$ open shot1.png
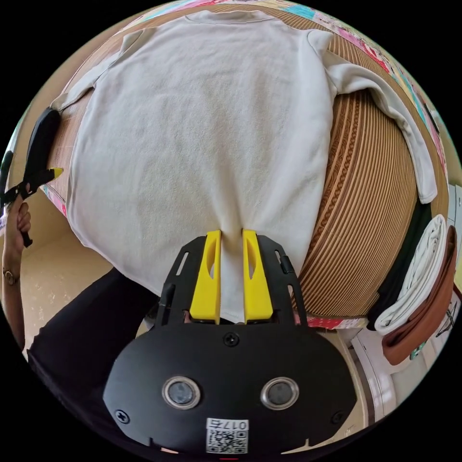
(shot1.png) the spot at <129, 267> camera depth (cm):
20.3
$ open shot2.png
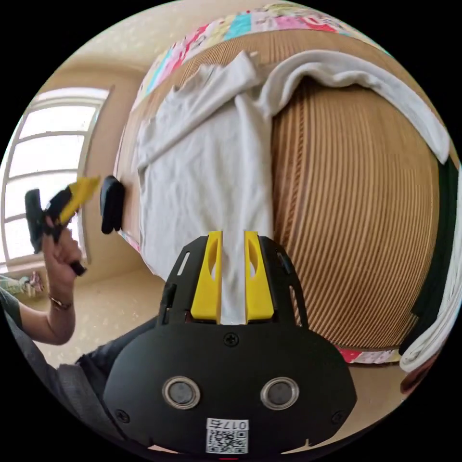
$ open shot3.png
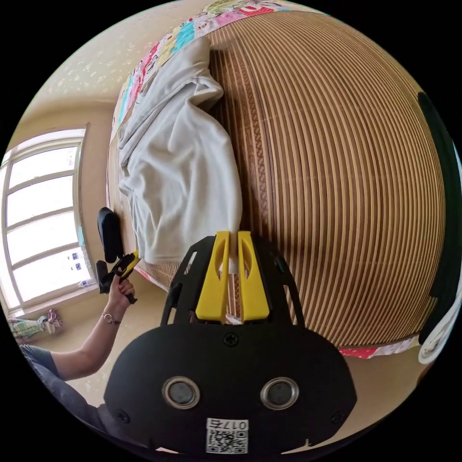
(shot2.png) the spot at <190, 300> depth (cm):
6.6
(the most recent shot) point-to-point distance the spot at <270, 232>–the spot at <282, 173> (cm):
5.5
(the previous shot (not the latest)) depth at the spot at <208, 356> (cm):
3.8
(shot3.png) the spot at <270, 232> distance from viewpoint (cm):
12.8
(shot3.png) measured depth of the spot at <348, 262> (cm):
9.0
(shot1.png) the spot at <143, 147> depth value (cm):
12.3
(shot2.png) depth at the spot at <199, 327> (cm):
4.8
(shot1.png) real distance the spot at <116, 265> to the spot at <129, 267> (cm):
4.5
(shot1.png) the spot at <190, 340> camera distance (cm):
4.4
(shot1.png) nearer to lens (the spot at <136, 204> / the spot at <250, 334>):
spot at <250, 334>
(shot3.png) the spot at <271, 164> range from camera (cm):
10.9
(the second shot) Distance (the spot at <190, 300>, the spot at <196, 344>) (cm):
2.6
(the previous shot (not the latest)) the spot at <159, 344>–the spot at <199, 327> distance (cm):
1.9
